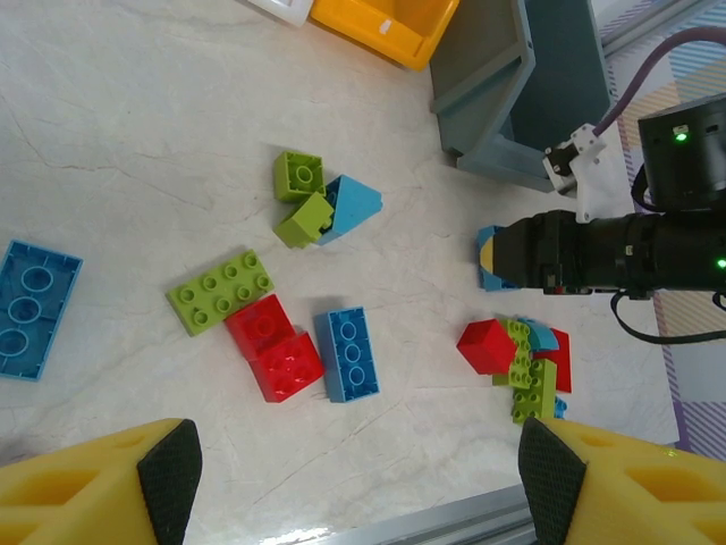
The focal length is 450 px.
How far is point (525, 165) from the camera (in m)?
0.45
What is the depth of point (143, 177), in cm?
28.0
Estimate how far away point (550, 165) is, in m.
0.38
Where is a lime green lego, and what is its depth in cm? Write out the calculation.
Pixel: (212, 295)
Endpoints: (178, 315), (262, 267)
Size in pixels = √((262 − 178)² + (315 − 267)²) = 97 px
True size ≈ 6.2 cm
Distance from the camera = focal length × true size ÷ size in pixels = 450 × 6.2 ÷ 97 = 28.8 cm
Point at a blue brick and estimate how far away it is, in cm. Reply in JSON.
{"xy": [39, 277], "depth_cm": 22.1}
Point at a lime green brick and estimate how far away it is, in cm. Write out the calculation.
Pixel: (301, 227)
Endpoints: (285, 244), (328, 204)
Size in pixels = √((328 − 285)² + (244 − 204)²) = 59 px
True size ≈ 4.3 cm
Distance from the camera = focal length × true size ÷ size in pixels = 450 × 4.3 ÷ 59 = 32.8 cm
